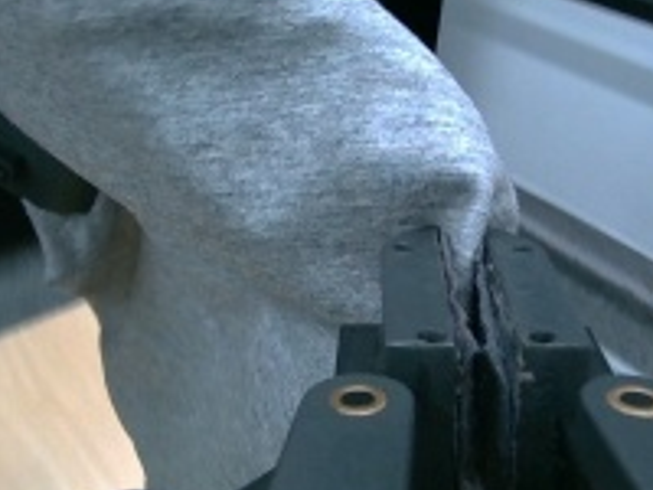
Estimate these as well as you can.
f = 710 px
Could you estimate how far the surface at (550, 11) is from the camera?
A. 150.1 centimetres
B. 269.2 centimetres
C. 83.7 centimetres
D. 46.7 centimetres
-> A. 150.1 centimetres
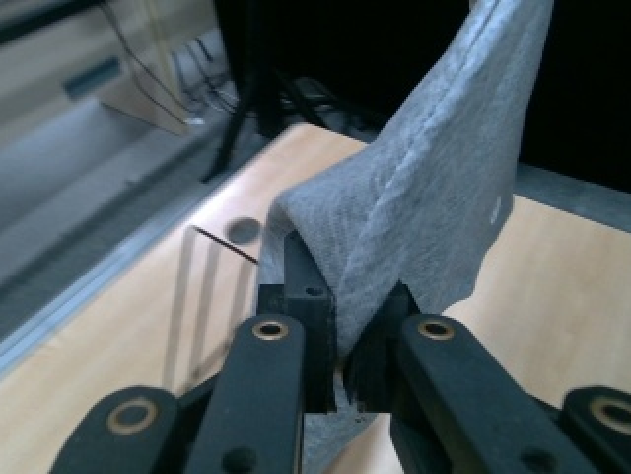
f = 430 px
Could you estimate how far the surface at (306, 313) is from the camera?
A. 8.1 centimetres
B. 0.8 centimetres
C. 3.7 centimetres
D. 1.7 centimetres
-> A. 8.1 centimetres
